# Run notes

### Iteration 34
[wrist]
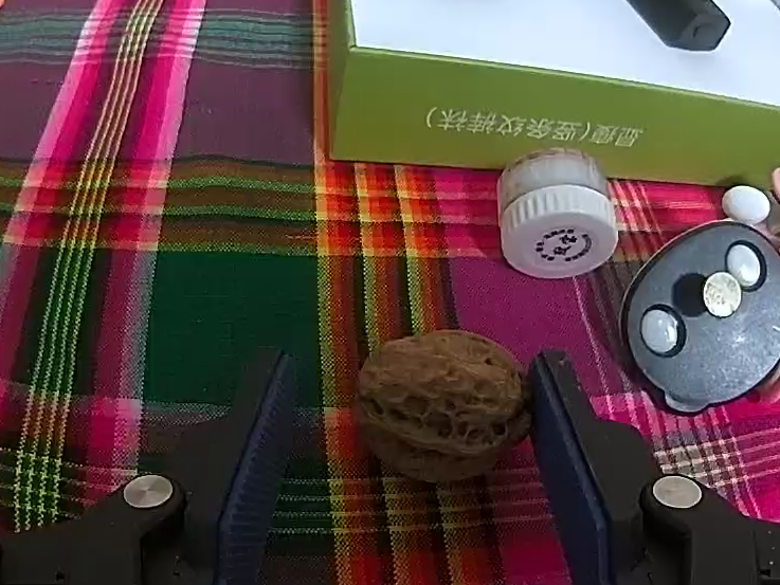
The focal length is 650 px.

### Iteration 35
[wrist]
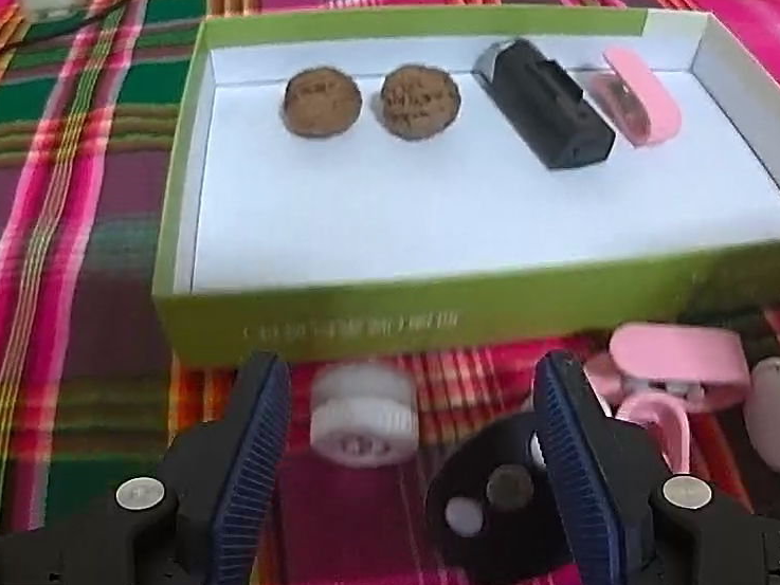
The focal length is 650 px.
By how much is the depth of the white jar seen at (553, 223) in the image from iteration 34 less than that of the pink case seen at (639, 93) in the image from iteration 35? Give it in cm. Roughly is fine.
11

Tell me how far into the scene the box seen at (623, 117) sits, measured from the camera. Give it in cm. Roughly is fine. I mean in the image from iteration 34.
16

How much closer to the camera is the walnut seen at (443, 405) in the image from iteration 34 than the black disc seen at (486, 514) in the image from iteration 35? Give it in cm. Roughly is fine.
4

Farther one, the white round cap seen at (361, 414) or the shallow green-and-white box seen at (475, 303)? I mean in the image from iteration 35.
shallow green-and-white box

